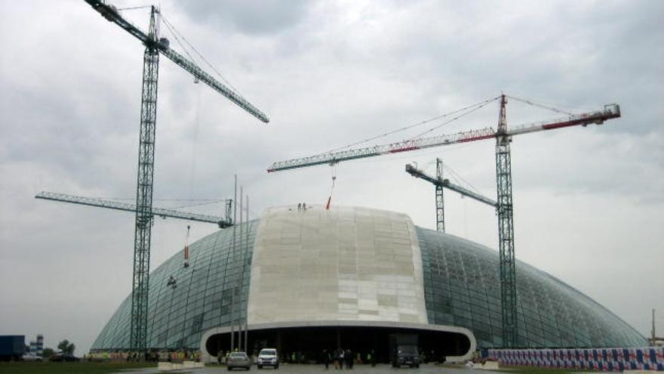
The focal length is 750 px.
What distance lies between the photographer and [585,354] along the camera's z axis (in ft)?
206

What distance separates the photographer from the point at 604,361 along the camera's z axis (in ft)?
197

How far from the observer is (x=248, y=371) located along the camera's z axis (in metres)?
60.6

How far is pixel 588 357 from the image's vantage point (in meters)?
62.4

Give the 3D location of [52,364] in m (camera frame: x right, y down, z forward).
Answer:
(-27.47, 17.42, 73.44)

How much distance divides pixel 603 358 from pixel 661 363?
925 cm

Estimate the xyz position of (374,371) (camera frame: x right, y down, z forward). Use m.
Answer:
(3.37, 14.53, 59.00)

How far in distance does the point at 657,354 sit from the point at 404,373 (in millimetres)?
17463

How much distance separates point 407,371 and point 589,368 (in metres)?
16.0

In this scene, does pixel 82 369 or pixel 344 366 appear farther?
pixel 344 366

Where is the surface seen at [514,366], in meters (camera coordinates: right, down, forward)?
(18.03, 17.76, 73.94)

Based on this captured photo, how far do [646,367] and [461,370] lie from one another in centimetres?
1489

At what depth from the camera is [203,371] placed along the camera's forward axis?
196 ft

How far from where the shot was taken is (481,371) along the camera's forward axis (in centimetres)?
6034

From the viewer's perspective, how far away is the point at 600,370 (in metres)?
60.1

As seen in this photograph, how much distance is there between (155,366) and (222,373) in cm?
2333

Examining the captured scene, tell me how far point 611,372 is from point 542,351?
43.4 ft

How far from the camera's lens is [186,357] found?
79375mm

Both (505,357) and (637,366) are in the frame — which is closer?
(637,366)

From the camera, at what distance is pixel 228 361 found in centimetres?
6294
